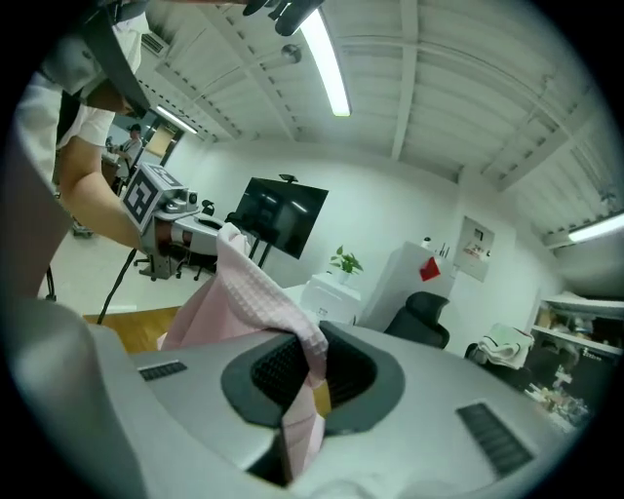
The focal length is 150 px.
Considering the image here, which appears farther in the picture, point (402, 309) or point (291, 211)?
point (291, 211)

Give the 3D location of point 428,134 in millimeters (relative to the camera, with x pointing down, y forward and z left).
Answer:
(-1296, 1165, -1317)

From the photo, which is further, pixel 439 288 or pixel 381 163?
pixel 381 163

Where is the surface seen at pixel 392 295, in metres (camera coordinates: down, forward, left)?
(0.372, 1.022, -0.610)

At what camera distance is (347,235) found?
174.7 cm

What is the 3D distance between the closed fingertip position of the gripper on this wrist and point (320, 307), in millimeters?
728

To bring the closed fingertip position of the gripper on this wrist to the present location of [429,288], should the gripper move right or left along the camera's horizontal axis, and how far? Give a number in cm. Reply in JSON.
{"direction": "right", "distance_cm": 88.7}

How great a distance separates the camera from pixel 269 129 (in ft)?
7.496

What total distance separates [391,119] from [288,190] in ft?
4.819

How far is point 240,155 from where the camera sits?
261.8 centimetres

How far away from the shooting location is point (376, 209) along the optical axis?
1675mm

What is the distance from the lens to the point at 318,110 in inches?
61.16

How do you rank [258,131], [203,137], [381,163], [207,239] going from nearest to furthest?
1. [207,239]
2. [381,163]
3. [258,131]
4. [203,137]

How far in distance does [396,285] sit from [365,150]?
1861mm

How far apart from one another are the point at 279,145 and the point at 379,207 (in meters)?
2.062

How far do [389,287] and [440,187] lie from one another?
1.530 metres

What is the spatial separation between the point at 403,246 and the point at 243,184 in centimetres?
266.6

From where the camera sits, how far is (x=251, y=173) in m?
2.411

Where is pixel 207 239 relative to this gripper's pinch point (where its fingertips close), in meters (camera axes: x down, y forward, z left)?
(-0.064, 0.061, 0.131)

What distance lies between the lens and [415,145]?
1425 mm

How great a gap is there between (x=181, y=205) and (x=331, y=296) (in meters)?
0.746

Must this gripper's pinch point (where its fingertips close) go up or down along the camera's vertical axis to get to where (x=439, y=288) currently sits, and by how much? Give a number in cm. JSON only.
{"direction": "down", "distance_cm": 26.3}

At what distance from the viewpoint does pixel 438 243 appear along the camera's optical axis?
4.546 ft

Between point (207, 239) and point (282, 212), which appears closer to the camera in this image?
point (207, 239)

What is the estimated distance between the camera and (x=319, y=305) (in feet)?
2.560

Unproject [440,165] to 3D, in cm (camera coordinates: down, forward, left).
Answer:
(-110.6, 145.4, -170.7)

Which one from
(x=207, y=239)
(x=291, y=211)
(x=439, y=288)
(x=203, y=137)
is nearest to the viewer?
(x=207, y=239)
